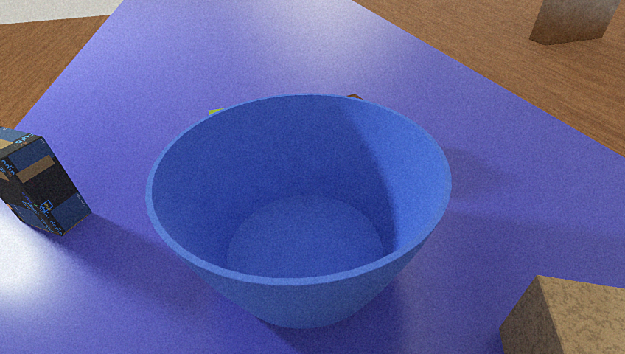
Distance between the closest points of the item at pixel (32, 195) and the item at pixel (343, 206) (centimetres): 12.9
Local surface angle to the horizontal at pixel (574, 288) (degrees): 0
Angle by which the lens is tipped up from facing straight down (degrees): 50
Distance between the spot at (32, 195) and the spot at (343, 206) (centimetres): 28.2
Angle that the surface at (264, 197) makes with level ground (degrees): 71
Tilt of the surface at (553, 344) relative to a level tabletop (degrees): 90
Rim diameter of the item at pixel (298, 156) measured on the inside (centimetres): 19.7
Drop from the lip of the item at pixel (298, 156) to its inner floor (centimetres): 10.2
